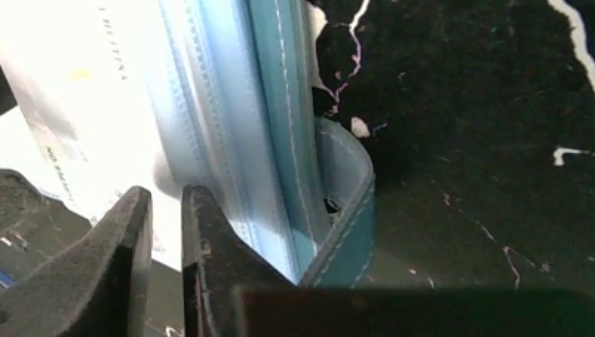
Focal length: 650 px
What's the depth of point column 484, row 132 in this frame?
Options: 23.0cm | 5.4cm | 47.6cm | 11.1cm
11.1cm

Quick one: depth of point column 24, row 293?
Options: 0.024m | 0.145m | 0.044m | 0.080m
0.080m

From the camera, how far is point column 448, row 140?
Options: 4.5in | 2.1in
4.5in

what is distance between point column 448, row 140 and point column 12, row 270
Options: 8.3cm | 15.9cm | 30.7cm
30.7cm

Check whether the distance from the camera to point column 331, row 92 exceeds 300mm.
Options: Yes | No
No

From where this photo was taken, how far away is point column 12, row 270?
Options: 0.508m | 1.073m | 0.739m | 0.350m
0.350m

